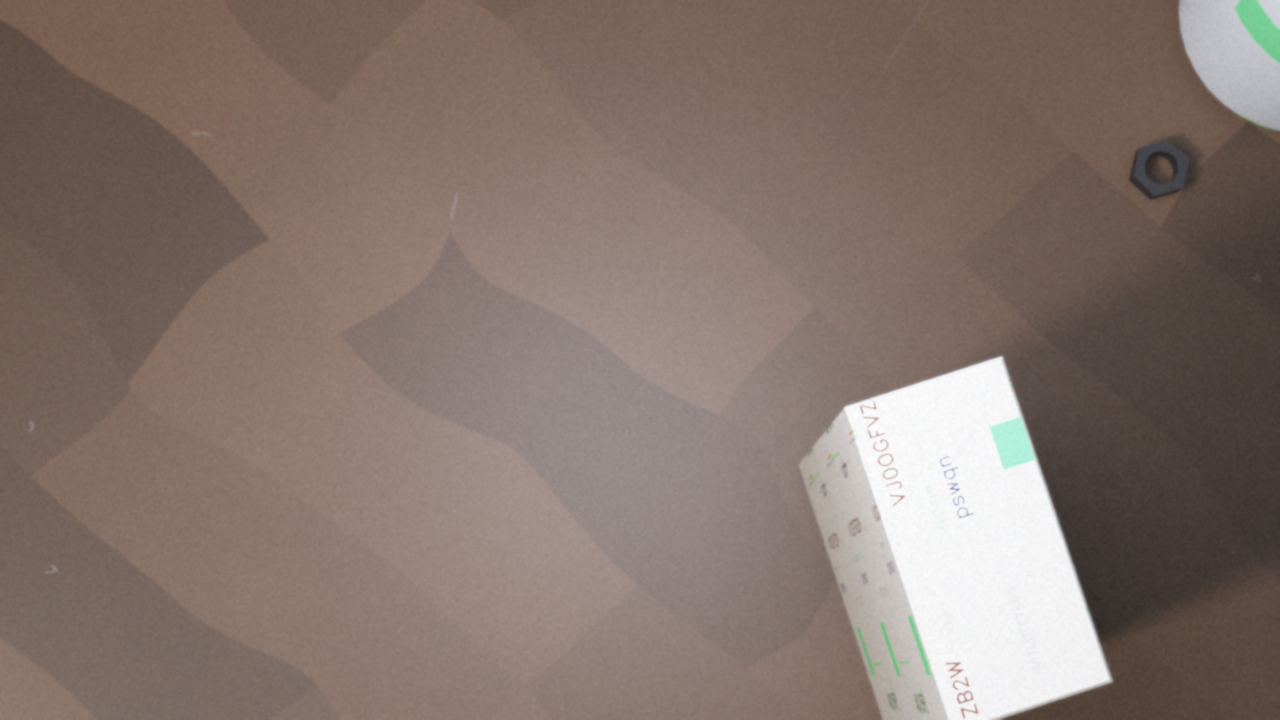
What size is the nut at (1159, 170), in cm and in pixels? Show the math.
True span ≈ 1.8 cm
Opposite edges: (1137, 150), (1180, 189)
Apparent span = √((1180 − 1137)² + (189 − 150)²) = 58 px
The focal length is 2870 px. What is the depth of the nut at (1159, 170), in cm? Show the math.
Distance from the camera = focal length × true span / apparent span = 2870 × 1.8 / 58 = 89.1 cm
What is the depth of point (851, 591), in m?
0.854
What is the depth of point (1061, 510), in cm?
89.6
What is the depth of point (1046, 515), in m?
0.706
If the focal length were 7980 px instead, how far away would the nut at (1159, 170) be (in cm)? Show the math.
Distance from the camera = focal length × true span / apparent span = 7980 × 1.8 / 58 = 247.7 cm
